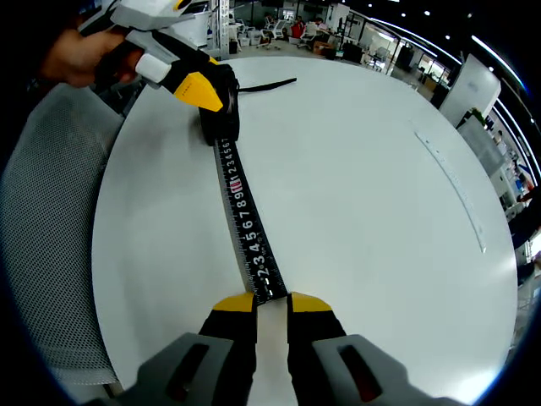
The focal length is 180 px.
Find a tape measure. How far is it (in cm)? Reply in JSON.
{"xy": [259, 271], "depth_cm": 12.4}
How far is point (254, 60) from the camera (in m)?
0.386
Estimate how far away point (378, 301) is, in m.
0.125
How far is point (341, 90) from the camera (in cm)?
31.5
